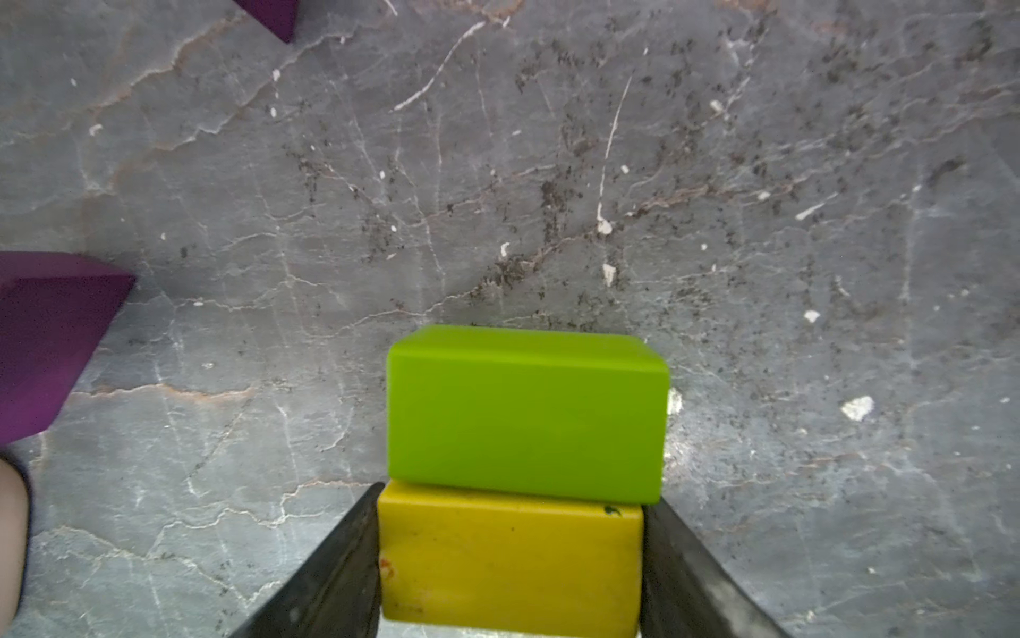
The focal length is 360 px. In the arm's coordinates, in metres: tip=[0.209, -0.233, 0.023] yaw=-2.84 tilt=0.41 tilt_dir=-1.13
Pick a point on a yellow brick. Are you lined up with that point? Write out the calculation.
Yellow brick: at (511, 557)
Spot straight below the gripper: (509, 506)
Offset right in the picture ≈ 0.002 m
Offset up in the picture ≈ 0.002 m
Picture right, in the arm's axes = (cos(yaw), sin(yaw)) = (cos(-2.84), sin(-2.84)) = (-0.955, -0.297)
Picture up, in the arm's axes = (-sin(yaw), cos(yaw)) = (0.297, -0.955)
Move = offset right × picture right + offset up × picture up = 0.002 × (-0.955, -0.297) + 0.002 × (0.297, -0.955) = (-0.001, -0.003) m
Target = tip + move = (0.209, -0.233) + (-0.001, -0.003) = (0.208, -0.236) m
Length of the move = √((-0.001)² + (-0.003)²) = 0.003 m
Lined up (within 0.02 m)? 0.003 < 0.02, so yes
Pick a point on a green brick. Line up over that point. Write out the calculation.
Green brick: at (527, 414)
Spot straight below the gripper: (509, 506)
Offset right in the picture ≈ 0.005 m
Offset up in the picture ≈ 0.031 m
Picture right, in the arm's axes = (cos(yaw), sin(yaw)) = (cos(-2.84), sin(-2.84)) = (-0.955, -0.297)
Picture up, in the arm's axes = (-sin(yaw), cos(yaw)) = (0.297, -0.955)
Move = offset right × picture right + offset up × picture up = 0.005 × (-0.955, -0.297) + 0.031 × (0.297, -0.955) = (0.004, -0.031) m
Target = tip + move = (0.209, -0.233) + (0.004, -0.031) = (0.213, -0.264) m
Length of the move = √(0.004² + (-0.031)²) = 0.031 m
Lined up to begin with (within 0.02 m)? 0.031 ≥ 0.02, so no
